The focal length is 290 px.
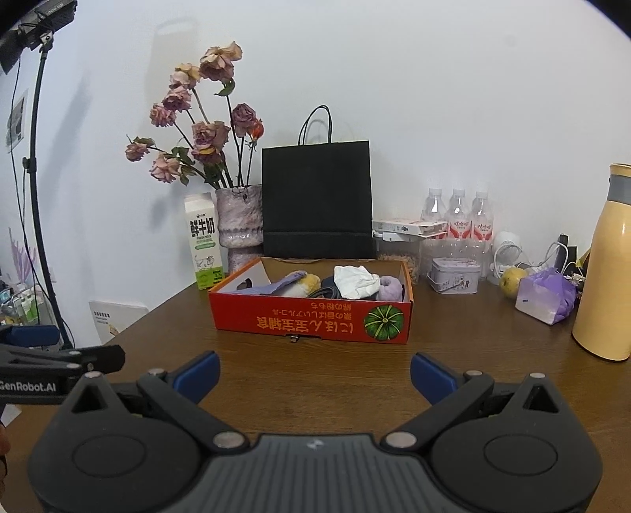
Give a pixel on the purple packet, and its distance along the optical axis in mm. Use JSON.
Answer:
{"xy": [546, 296], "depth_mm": 427}

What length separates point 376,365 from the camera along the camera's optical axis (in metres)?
0.383

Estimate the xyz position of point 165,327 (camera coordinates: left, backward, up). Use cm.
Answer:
(28.8, -51.0, -8.2)

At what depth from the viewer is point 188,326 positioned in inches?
20.20

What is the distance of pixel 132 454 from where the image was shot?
0.143 feet

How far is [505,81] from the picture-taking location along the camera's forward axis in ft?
1.666

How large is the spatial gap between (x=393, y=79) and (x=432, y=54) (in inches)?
5.49

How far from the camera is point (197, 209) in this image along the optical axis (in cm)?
64.4

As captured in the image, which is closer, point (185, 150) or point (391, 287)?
point (391, 287)

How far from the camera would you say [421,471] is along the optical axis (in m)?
0.045

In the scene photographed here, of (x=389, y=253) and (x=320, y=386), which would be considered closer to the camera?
(x=320, y=386)

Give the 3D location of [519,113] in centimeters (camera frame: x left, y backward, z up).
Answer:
(-53.6, -53.0, 45.1)

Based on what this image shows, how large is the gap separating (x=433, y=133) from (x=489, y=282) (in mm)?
399

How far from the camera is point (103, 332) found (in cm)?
111.5

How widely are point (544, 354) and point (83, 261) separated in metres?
1.567

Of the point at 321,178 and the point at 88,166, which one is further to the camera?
the point at 88,166

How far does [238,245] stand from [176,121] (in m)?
0.478

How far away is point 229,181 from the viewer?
64.9 centimetres
